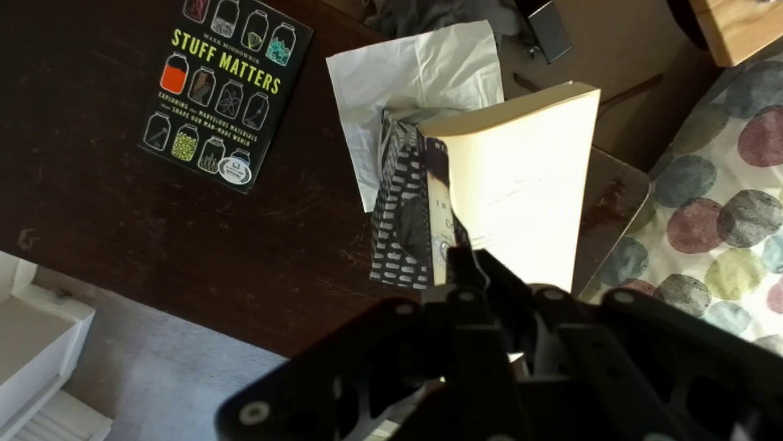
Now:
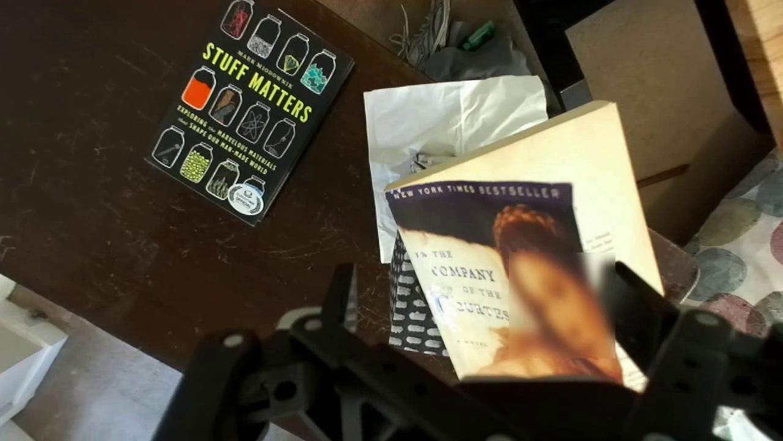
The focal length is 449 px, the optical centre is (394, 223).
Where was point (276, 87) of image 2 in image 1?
[245, 64]
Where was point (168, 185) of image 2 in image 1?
[163, 166]
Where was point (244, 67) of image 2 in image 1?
[212, 49]
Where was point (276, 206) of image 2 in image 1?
[263, 172]
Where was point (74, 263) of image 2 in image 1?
[94, 245]
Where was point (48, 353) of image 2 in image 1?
[81, 327]
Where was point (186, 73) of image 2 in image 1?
[160, 60]
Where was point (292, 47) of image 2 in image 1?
[252, 24]
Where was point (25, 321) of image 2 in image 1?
[54, 301]
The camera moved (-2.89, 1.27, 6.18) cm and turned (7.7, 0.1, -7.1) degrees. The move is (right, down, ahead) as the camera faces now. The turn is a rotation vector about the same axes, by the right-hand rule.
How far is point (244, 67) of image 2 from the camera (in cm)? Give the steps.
Match in image 1: (212, 49)
Lens distortion: small
Corrected for the turn = (212, 49) rotated by (-7.7, -0.1, 7.1) degrees = (237, 95)
Parallax in y = 95 - 67 = 28 px
Pixels from centre = 95 - 223 = -128 px
Depth = (focal length × move down - pixels from centre × move ahead) / parallax = (449 × 1.27 - (-128) × 6.18) / 28 = (570.23 - (-791.04)) / 28 = 1361.27 / 28 = 48.6 cm
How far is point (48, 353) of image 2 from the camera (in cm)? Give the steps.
Match in image 1: (81, 327)
Lens distortion: small
Corrected for the turn = (81, 327) rotated by (-7.7, -0.1, 7.1) degrees = (54, 351)
Parallax in x = 54 - 48 = 6 px, too small to triangulate
Estimated depth ≈ 152.0 cm
